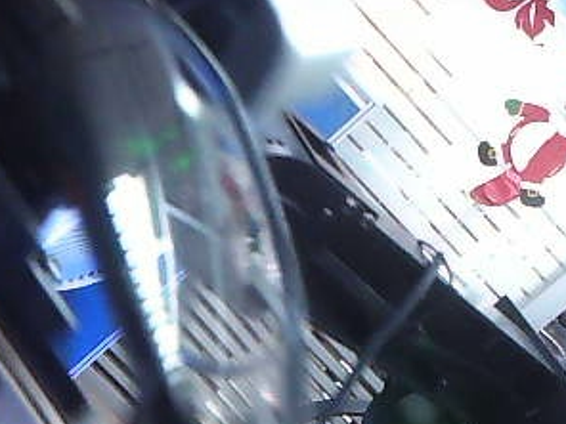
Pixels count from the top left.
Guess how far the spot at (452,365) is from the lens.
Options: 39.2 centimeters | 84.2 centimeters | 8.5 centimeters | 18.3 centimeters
39.2 centimeters

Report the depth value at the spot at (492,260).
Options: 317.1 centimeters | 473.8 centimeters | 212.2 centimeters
212.2 centimeters

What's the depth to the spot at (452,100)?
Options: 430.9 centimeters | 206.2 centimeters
206.2 centimeters

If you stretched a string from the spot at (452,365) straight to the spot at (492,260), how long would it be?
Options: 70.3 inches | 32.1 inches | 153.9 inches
70.3 inches

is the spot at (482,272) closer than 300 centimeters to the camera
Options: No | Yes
Yes

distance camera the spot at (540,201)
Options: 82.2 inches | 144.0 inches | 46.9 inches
82.2 inches

